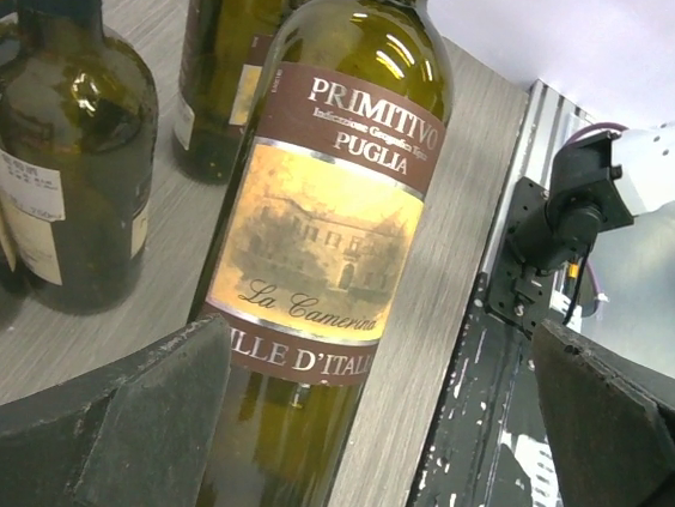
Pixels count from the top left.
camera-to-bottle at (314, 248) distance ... 0.169 m.
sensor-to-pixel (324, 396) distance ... 0.176 m.
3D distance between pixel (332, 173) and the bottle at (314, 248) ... 0.025 m.
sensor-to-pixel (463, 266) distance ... 0.521 m.
